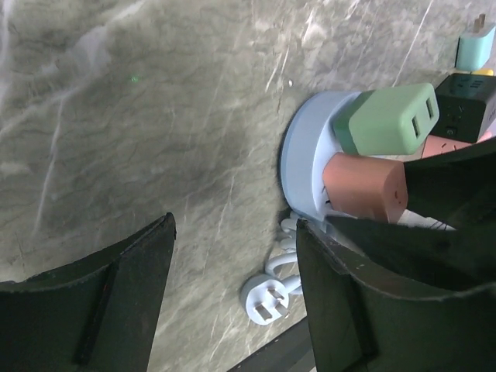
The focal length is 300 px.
1. If the robot kept only the left half of the image, would the teal plug at column 476, row 40 still be visible?
no
2. In a horizontally flipped, selfie-style version of this photo, is the black adapter on the left or right?
left
3. Pick the item nearer the photo's right edge: the green plug at column 388, row 120 or the black adapter?
the black adapter
4. When adding a border on one side to centre the green plug at column 388, row 120, which side gets the border, left or right?
right
5. If the gripper sweeps from the far left of the camera view to the far right, does it pass the teal plug at column 476, row 40 after or before passing its current position?
after
6. Rebuilding this photo as paper cutout layers, should the green plug at column 388, row 120 be placed behind the black adapter?
no
